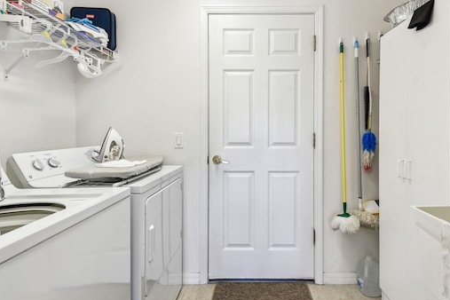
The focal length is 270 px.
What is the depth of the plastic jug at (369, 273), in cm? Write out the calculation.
Endpoints: (367, 255), (371, 297)
Actual size: about 31.5 cm
Apparent size = sqrt((371 - 367)^2 + (297 - 255)^2) = 42 px
Depth = focal length * actual size / apparent size = 270 * 31.5 / 42 = 202.5 cm
